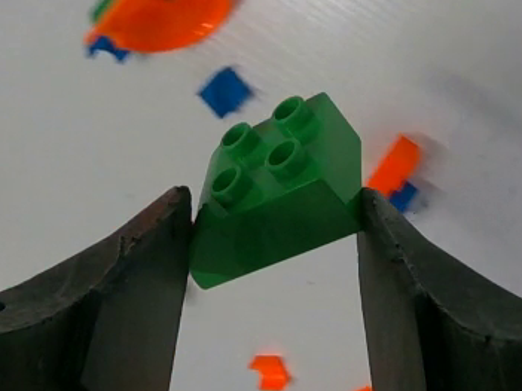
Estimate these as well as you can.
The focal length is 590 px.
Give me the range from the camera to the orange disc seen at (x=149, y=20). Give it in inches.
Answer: 9.2in
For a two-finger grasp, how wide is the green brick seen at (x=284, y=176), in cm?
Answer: 4.3cm
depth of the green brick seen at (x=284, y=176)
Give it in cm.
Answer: 12.9cm
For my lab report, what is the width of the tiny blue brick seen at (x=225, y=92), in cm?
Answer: 1.8cm
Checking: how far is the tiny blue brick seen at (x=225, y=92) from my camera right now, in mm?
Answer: 246mm
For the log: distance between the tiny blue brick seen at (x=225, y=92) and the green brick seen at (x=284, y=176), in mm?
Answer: 123mm
